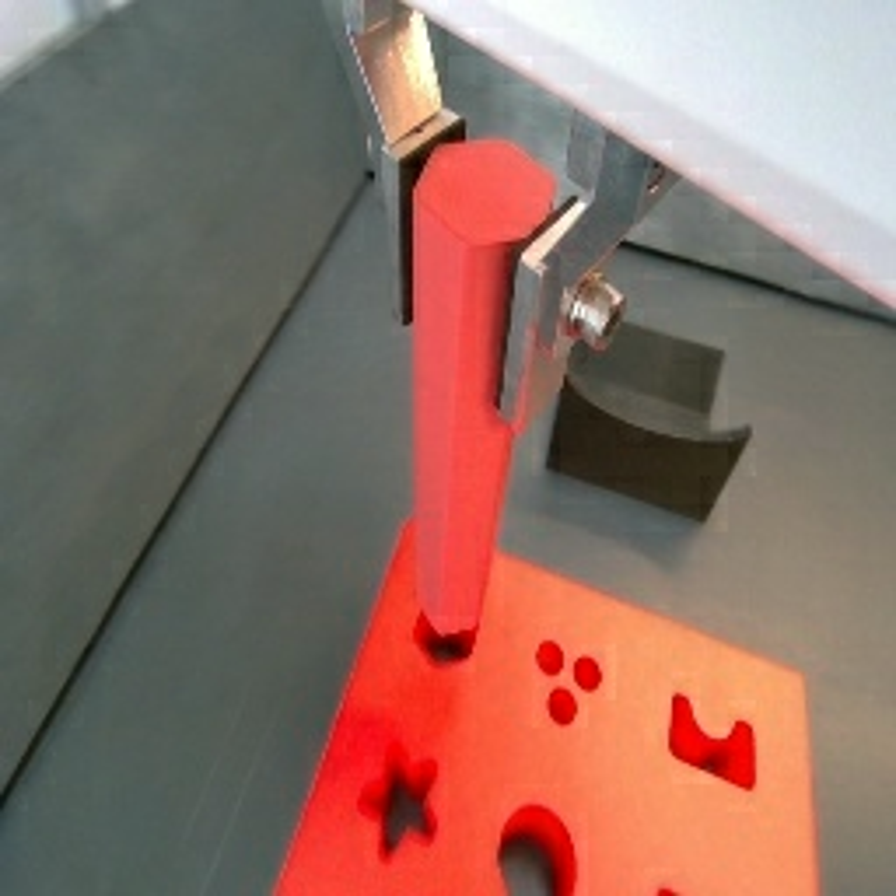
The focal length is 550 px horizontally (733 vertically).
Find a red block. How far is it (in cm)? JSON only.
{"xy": [645, 754], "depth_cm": 27.1}
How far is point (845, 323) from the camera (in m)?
0.501
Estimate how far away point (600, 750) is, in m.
0.272
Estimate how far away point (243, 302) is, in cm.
46.1
